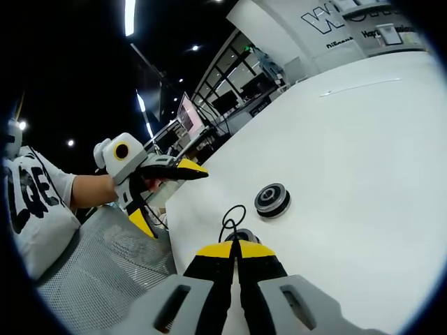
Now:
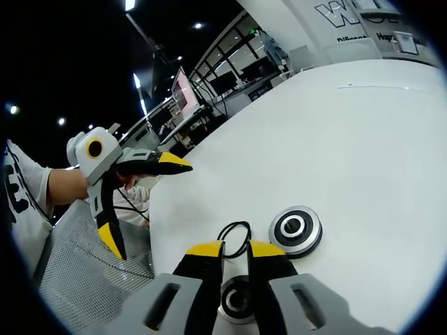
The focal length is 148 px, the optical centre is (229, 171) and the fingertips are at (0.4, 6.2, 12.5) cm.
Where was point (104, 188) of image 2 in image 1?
[132, 185]
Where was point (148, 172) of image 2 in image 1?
[169, 177]
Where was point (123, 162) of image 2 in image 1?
[147, 166]
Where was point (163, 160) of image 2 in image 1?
[181, 166]
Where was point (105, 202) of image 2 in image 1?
[134, 195]
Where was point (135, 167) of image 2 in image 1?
[157, 172]
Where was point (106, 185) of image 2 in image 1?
[133, 183]
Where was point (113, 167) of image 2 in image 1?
[138, 170]
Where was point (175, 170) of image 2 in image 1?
[193, 176]
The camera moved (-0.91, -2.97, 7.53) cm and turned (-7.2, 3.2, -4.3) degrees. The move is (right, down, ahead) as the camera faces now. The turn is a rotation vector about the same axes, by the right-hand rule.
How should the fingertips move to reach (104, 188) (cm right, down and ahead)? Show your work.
In image 1: (132, 185)
Lens distortion: too large to triangulate
Depth by eye ~ 15.5 cm
Right of the camera ~ -18.1 cm
Down from the camera ~ 2.4 cm
Offset = (right, down, depth) - fingertips = (-18.1, 2.4, 15.5) - (0.4, 6.2, 12.5) = (-18.5, -3.8, 3.0) cm
Between the fingers? no
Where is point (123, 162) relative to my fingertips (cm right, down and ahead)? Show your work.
In image 1: (147, 166)
Lens distortion: too large to triangulate
Depth by eye ~ 18.3 cm
Right of the camera ~ -16.1 cm
Down from the camera ~ -1.4 cm
Offset = (right, down, depth) - fingertips = (-16.1, -1.4, 18.3) - (0.4, 6.2, 12.5) = (-16.5, -7.6, 5.8) cm
Between the fingers? no
